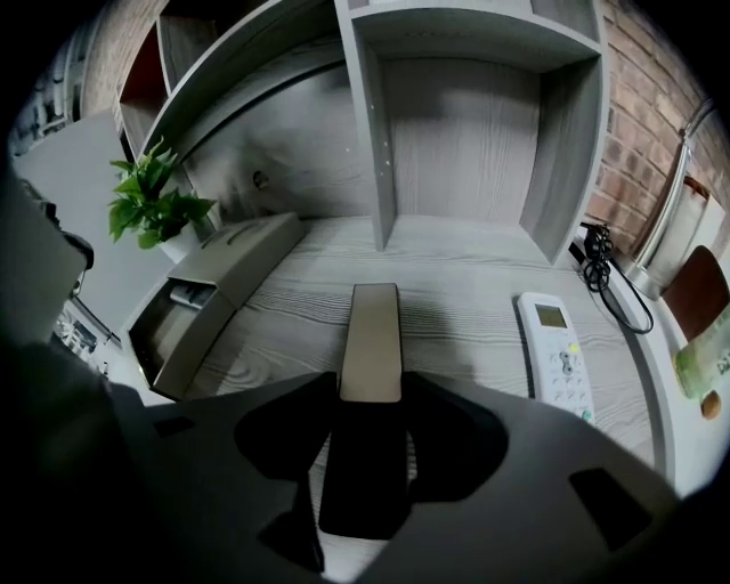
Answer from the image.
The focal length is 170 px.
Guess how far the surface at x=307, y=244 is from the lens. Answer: The surface at x=307, y=244 sits about 287 millimetres away.
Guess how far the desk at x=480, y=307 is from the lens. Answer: The desk at x=480, y=307 sits about 150 millimetres away.
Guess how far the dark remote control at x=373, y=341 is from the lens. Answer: The dark remote control at x=373, y=341 sits about 115 millimetres away.
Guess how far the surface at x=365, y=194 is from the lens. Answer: The surface at x=365, y=194 sits about 307 millimetres away.
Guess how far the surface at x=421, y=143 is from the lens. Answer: The surface at x=421, y=143 sits about 223 millimetres away.
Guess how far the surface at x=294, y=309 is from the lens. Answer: The surface at x=294, y=309 sits about 181 millimetres away.
